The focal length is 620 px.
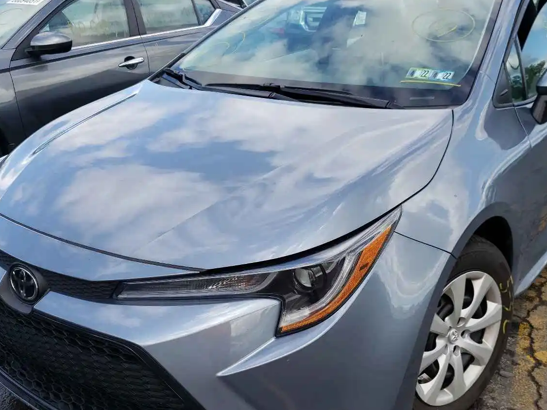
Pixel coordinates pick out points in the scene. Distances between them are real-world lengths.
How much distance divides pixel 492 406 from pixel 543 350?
1.69 feet

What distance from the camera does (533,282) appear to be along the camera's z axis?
3.18m

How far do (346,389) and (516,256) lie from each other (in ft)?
3.56

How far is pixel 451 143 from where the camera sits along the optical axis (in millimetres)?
2045

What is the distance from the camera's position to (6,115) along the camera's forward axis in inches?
172

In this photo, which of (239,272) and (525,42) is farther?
(525,42)

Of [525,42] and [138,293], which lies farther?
[525,42]

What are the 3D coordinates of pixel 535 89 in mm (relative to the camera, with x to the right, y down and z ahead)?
(1083, -476, 2524)

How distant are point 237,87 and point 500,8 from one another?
44.2 inches

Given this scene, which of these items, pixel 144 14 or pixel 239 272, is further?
pixel 144 14

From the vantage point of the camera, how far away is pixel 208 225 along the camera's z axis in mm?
1727

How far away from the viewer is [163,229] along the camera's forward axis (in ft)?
5.71

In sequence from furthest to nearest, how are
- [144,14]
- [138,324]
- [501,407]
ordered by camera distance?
1. [144,14]
2. [501,407]
3. [138,324]

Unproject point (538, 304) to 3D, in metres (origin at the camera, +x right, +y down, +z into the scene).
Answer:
(1.34, 0.51, 3.05)

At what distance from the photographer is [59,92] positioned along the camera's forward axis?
4.62 metres

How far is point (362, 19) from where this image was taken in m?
2.74

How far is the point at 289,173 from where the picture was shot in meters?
1.90

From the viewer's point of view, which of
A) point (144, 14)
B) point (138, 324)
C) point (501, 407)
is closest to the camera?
point (138, 324)

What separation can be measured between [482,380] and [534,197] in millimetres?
761

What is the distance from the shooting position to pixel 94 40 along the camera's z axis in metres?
4.96

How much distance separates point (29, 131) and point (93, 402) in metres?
3.13

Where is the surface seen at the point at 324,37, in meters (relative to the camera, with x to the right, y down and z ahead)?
(0.23, -0.74, 2.76)

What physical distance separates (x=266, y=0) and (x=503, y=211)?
6.05 feet
